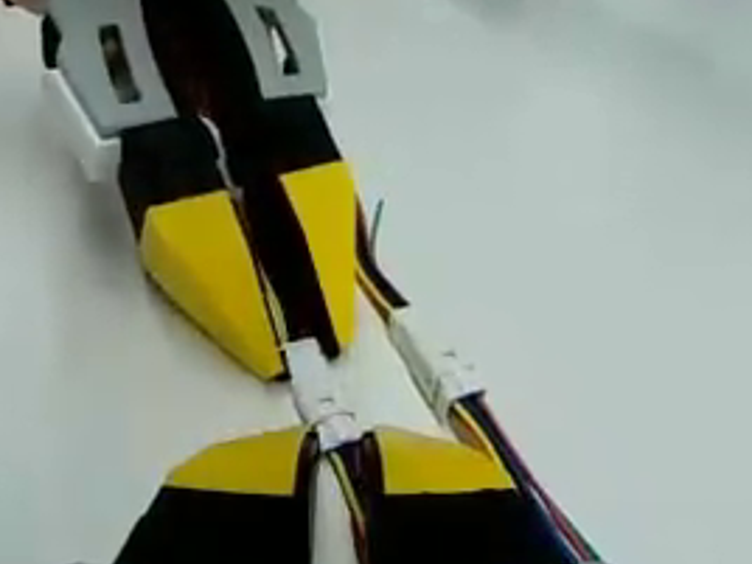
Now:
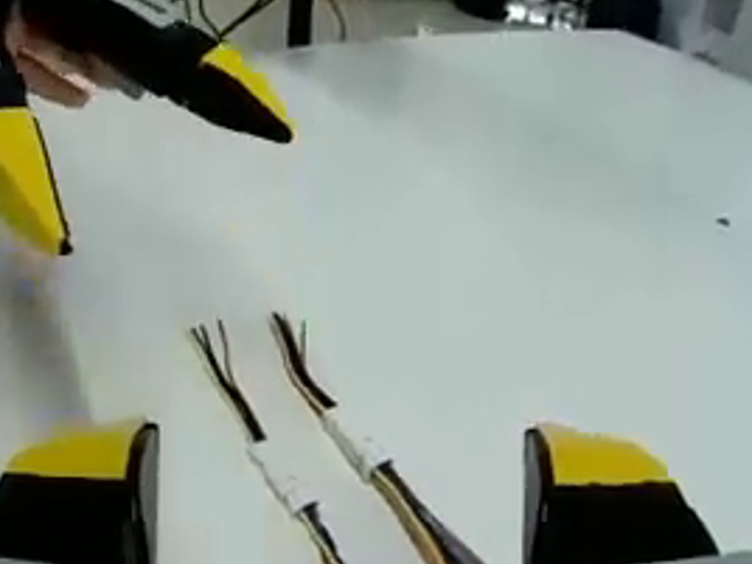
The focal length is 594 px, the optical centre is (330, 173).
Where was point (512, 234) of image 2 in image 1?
[641, 141]
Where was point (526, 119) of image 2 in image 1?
[650, 41]
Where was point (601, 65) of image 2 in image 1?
[722, 9]
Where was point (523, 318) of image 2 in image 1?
[658, 230]
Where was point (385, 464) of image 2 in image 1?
[472, 396]
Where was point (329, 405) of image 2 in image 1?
[399, 305]
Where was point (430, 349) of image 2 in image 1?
[542, 252]
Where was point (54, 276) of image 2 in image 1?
hidden
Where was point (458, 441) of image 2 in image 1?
[575, 374]
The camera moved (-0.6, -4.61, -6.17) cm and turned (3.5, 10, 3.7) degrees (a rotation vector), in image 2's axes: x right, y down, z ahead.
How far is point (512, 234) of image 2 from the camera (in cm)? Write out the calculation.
In image 1: (641, 141)
Lens distortion: too large to triangulate
Estimated depth ≈ 36.1 cm
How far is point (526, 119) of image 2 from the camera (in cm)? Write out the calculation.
In image 1: (650, 41)
Lens distortion: too large to triangulate
Estimated depth ≈ 54.7 cm
